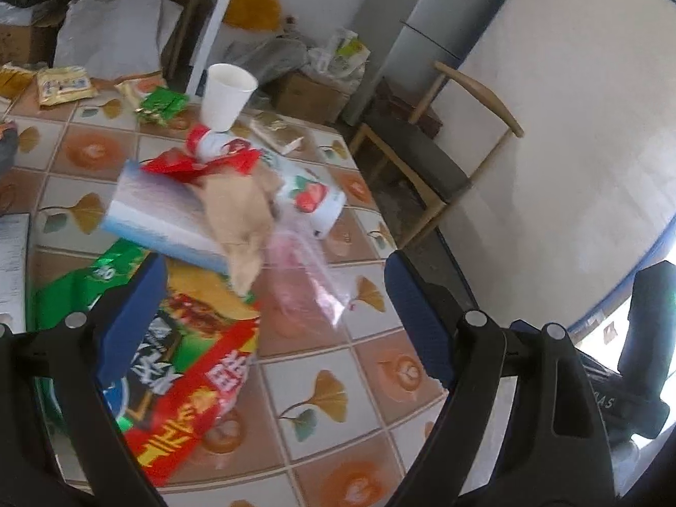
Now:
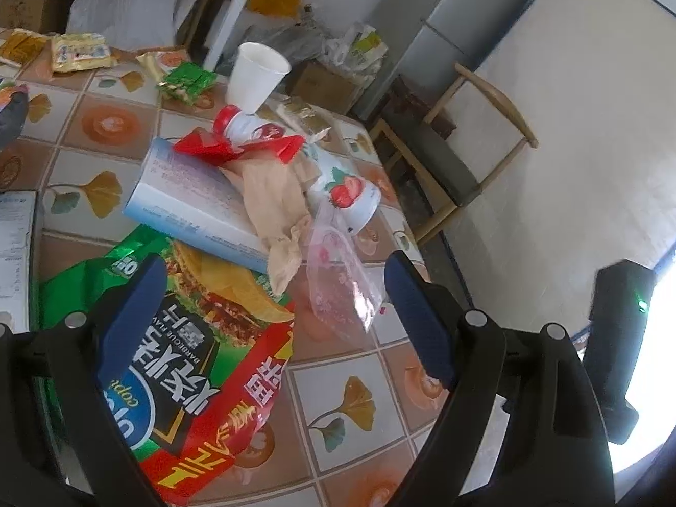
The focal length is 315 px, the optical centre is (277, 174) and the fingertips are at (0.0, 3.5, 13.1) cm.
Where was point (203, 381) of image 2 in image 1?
[169, 366]
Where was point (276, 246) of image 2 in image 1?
[236, 250]
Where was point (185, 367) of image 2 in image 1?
[153, 355]
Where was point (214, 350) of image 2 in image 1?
[179, 341]
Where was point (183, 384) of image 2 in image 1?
[151, 369]
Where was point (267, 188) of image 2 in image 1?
[228, 199]
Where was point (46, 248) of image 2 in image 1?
[39, 262]
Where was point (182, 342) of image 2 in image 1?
[150, 334]
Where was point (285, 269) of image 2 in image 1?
[245, 271]
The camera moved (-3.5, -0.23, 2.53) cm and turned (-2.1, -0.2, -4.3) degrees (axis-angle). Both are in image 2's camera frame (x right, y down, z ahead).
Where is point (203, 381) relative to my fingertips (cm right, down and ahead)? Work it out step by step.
In image 1: (169, 366)
Lens distortion: too large to triangulate
Depth ≈ 13.5 cm
Right of the camera ≈ -3.8 cm
Down from the camera ≈ 10.8 cm
From the fingertips = (right, down, depth) − fingertips = (-3.8, 10.8, 13.5) − (0.0, 3.5, 13.1) = (-3.8, 7.3, 0.4) cm
Between the fingers? no
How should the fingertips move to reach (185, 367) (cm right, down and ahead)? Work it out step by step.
In image 1: (153, 355)
Lens distortion: too large to triangulate
Depth ≈ 13.7 cm
Right of the camera ≈ -4.8 cm
Down from the camera ≈ 10.2 cm
From the fingertips = (right, down, depth) − fingertips = (-4.8, 10.2, 13.7) − (0.0, 3.5, 13.1) = (-4.8, 6.7, 0.6) cm
Between the fingers? no
